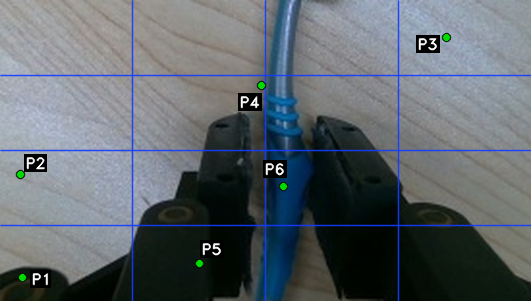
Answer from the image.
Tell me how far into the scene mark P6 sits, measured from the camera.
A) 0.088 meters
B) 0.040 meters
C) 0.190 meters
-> A) 0.088 meters
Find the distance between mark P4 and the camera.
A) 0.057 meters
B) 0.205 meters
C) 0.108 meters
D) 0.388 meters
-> C) 0.108 meters
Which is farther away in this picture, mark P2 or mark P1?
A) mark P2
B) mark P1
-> A) mark P2
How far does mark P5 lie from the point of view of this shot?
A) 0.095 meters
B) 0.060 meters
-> B) 0.060 meters
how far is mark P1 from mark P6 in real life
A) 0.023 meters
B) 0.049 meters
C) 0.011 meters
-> B) 0.049 meters
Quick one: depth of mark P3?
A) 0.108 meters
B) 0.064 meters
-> A) 0.108 meters
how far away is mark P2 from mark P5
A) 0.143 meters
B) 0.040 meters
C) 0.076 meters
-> C) 0.076 meters
